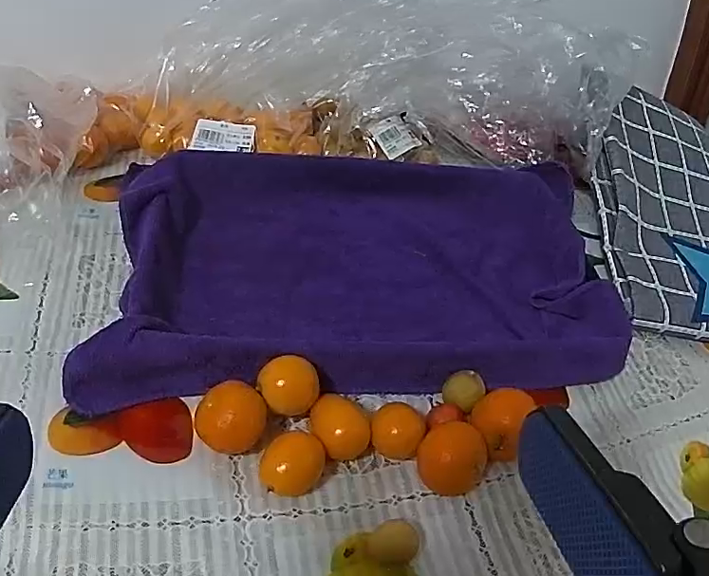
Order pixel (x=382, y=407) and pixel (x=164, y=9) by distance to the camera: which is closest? pixel (x=382, y=407)
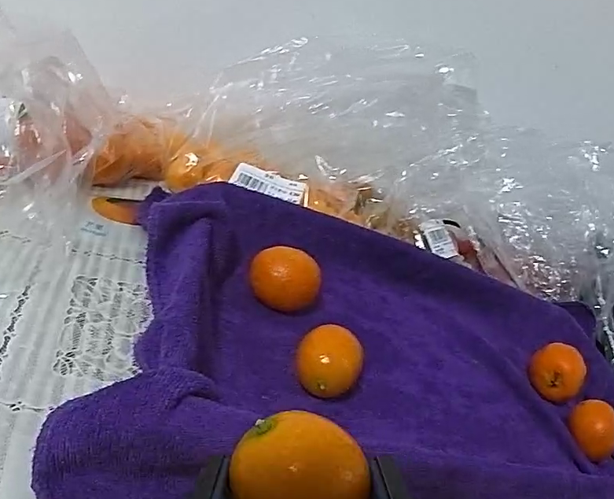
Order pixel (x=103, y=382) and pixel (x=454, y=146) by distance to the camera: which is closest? pixel (x=103, y=382)
